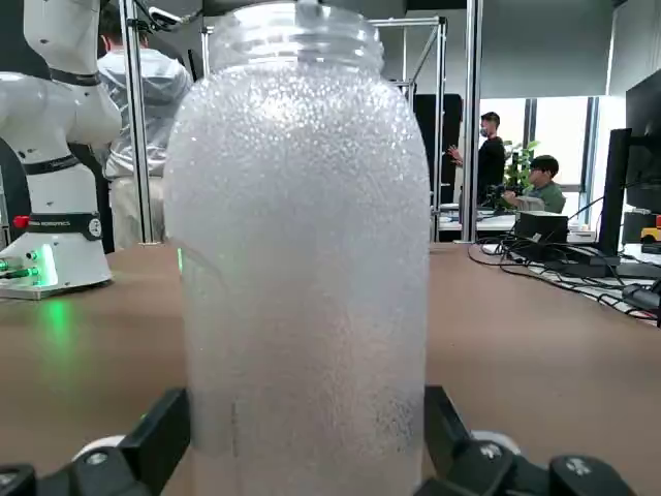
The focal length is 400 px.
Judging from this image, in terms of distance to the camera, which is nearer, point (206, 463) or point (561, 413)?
point (206, 463)

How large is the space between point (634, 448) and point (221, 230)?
35.7cm

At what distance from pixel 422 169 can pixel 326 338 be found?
0.192 ft

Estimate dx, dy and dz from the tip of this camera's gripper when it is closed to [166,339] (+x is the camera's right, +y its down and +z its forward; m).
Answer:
(-0.209, 0.064, 0.370)

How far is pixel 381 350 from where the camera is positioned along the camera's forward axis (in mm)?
120

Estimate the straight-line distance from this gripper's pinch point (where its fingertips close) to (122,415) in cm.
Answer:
27.5

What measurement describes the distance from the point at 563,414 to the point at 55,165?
84.7 centimetres

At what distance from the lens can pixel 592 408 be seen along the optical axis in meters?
0.354

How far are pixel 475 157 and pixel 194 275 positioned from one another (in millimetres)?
1390

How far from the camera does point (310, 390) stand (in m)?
0.115

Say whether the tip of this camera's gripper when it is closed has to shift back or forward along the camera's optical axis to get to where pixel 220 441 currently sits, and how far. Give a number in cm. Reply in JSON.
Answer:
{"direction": "back", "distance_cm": 3.1}

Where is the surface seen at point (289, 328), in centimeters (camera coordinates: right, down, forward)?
(-1.2, 2.2, 11.2)

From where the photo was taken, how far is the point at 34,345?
50.4 cm

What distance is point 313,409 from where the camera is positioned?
0.116 meters

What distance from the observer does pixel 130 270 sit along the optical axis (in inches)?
38.70

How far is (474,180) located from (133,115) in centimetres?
117.6

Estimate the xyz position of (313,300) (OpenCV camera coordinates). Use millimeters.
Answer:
(-5, 14, 111)

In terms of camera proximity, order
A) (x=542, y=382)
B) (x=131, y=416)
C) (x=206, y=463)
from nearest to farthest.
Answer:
(x=206, y=463)
(x=131, y=416)
(x=542, y=382)

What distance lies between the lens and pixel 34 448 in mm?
304

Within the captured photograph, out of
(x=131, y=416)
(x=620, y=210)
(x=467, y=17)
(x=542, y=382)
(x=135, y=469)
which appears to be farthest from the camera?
(x=467, y=17)

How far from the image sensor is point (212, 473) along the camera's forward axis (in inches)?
5.05

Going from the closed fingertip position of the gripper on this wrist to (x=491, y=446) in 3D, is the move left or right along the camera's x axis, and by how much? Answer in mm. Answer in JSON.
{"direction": "right", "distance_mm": 48}

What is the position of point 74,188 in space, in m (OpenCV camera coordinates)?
(-0.480, -0.114, 0.742)

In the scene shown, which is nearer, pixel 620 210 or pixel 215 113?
pixel 215 113

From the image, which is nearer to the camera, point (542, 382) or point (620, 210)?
point (542, 382)

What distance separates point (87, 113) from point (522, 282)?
0.923m

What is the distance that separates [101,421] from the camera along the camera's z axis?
1.117ft
